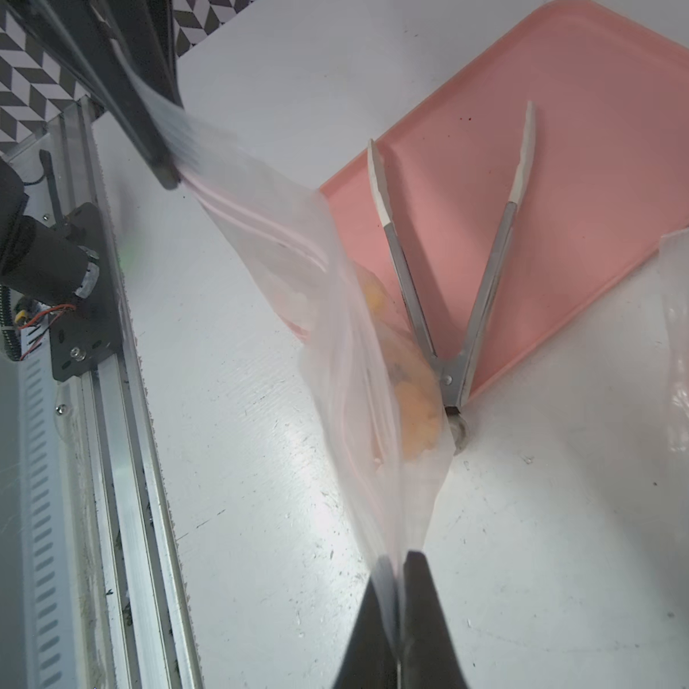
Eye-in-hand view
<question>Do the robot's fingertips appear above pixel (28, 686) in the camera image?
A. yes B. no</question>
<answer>A</answer>
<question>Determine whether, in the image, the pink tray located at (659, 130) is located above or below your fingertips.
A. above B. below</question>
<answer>A</answer>
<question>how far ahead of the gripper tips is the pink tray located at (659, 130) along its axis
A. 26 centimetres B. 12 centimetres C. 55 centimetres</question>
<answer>A</answer>
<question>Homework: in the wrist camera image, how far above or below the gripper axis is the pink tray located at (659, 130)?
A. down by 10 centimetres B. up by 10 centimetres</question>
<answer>B</answer>
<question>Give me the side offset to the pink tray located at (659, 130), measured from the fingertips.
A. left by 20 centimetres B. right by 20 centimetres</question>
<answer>B</answer>
